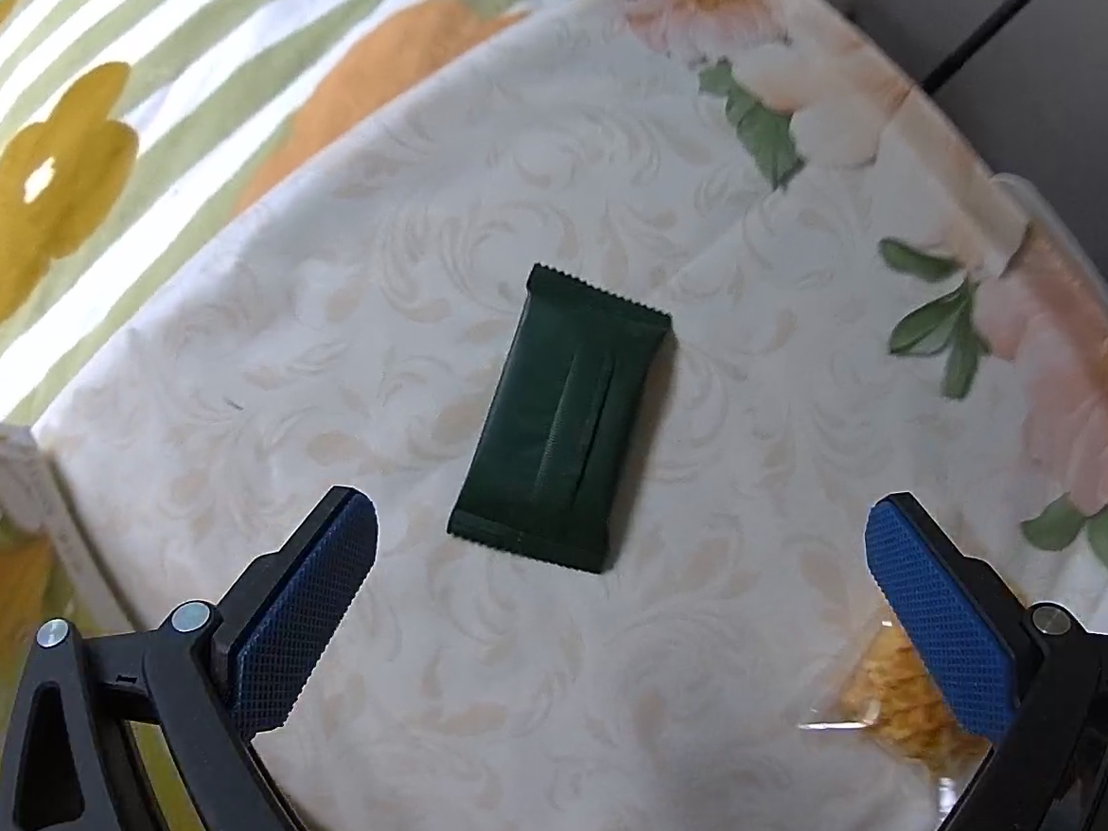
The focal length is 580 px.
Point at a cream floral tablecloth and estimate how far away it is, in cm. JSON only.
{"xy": [454, 771], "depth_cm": 15.0}
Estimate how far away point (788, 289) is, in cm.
22.3
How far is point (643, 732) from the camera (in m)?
0.16
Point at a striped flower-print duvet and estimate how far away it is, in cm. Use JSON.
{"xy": [180, 33], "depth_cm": 41.7}
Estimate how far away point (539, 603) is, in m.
0.17
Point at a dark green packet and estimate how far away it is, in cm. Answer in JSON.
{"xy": [562, 417], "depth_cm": 19.4}
